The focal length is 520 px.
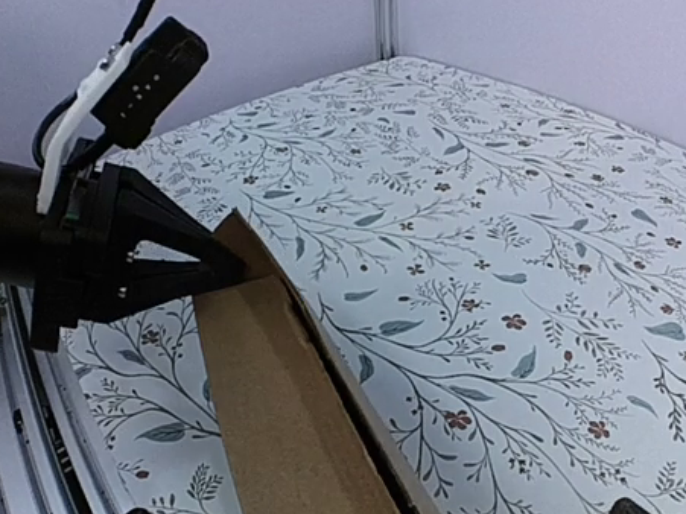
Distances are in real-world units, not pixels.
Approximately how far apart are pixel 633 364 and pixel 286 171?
40.6cm

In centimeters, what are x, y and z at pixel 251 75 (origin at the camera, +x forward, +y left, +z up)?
(80.4, 15.1, 29.6)

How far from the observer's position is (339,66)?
2.989 feet

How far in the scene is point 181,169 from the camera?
0.60 m

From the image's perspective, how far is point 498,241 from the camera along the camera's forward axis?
0.43m

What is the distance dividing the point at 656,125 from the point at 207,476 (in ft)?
2.18

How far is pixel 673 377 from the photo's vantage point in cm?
29.7

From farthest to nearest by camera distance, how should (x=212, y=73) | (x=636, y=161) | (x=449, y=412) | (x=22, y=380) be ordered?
(x=212, y=73) > (x=636, y=161) > (x=22, y=380) > (x=449, y=412)

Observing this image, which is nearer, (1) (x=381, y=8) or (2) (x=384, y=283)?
(2) (x=384, y=283)

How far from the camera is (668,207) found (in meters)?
0.46

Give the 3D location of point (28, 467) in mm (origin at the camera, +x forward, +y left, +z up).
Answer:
(284, 213, -138)

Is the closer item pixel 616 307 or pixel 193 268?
pixel 193 268

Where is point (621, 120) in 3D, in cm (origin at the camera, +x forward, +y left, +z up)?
(63.7, -38.6, 19.4)

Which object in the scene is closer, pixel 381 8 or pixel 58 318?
pixel 58 318

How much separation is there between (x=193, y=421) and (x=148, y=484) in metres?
0.05

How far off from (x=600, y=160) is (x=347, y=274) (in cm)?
34.5

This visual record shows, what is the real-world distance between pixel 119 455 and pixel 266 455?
0.17 m

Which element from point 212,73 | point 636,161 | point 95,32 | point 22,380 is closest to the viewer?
point 22,380

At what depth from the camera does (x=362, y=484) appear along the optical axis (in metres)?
0.16

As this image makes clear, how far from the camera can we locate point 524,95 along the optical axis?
0.72 metres

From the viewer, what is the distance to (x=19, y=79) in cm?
57.5

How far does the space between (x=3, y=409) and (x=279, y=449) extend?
0.914 ft

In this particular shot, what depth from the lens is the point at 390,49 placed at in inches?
36.84
